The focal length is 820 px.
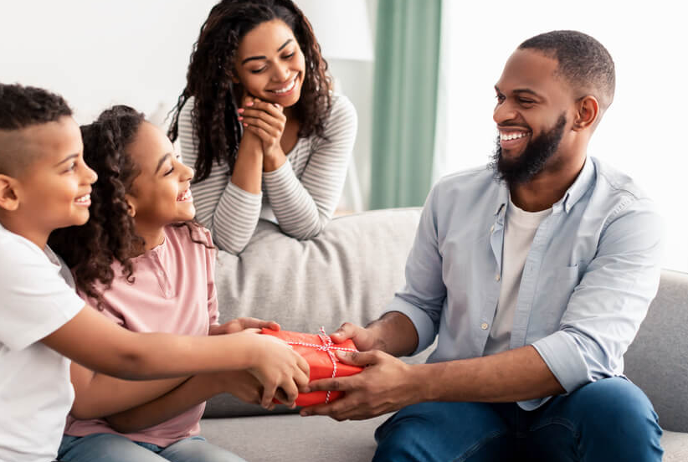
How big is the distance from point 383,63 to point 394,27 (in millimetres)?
240

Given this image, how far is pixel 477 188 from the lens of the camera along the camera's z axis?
1.79m

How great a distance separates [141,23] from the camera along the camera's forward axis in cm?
421

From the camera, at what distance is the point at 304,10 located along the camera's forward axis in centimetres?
401

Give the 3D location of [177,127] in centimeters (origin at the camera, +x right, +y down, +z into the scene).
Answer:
(-46, -29, 225)

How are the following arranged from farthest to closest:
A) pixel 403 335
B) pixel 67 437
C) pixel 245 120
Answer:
1. pixel 245 120
2. pixel 403 335
3. pixel 67 437

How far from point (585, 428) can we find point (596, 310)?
223mm

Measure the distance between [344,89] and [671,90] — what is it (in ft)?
7.84

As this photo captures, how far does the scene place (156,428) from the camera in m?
1.50

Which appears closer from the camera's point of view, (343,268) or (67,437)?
(67,437)

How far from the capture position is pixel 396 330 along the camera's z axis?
1753 millimetres

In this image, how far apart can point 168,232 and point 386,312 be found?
503 millimetres

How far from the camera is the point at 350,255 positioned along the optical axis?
6.96 ft

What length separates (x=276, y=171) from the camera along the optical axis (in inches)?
83.2

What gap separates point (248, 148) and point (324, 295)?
42cm

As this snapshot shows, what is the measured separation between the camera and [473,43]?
3666 mm

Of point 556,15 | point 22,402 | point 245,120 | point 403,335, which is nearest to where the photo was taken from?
point 22,402

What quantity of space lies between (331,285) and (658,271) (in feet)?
2.58

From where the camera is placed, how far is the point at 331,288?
6.71 feet

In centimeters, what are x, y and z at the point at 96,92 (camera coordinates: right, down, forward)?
(-126, -71, 415)

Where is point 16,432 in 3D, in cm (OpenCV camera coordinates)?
(-48, 30, 119)

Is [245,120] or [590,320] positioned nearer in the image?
[590,320]
